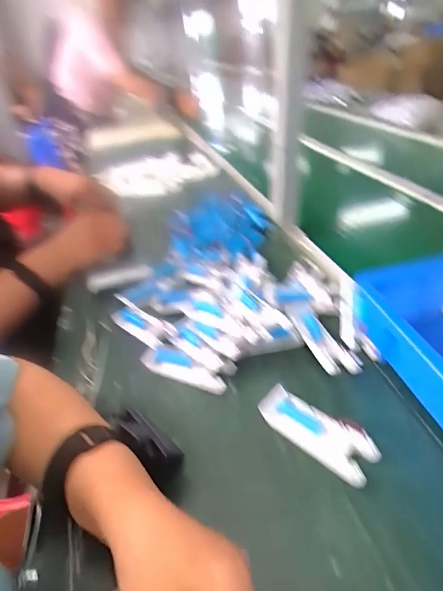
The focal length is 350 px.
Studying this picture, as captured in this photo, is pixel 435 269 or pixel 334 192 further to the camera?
pixel 334 192

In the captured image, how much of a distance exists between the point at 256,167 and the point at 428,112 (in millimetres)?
667

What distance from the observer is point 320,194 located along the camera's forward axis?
1399 millimetres

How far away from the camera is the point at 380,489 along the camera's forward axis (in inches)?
11.84

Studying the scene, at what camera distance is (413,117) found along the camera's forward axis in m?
1.357

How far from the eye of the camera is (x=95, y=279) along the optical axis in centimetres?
57.8

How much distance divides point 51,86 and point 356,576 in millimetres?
2072

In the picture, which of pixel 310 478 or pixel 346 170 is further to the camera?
pixel 346 170

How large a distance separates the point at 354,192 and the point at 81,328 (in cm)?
119.7

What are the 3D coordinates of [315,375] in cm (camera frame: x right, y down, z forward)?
(10.9, 9.3, 40.7)

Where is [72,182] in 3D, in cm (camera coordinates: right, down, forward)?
(-32.3, -24.6, 76.2)

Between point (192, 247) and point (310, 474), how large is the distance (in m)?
0.418

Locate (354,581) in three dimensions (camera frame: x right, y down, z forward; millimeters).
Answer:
(98, 212, 259)

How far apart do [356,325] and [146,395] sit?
26.4 cm

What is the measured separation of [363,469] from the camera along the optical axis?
1.022 feet

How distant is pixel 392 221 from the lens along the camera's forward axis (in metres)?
1.543

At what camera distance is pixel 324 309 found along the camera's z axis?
47.8cm

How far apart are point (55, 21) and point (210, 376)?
1.712 m

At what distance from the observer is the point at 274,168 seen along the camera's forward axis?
1403 millimetres

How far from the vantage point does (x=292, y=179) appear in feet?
4.665

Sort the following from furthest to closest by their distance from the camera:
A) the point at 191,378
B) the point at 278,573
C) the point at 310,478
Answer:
the point at 191,378 → the point at 310,478 → the point at 278,573

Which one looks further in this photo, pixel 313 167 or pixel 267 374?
pixel 313 167

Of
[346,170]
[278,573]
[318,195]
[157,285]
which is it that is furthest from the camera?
[318,195]
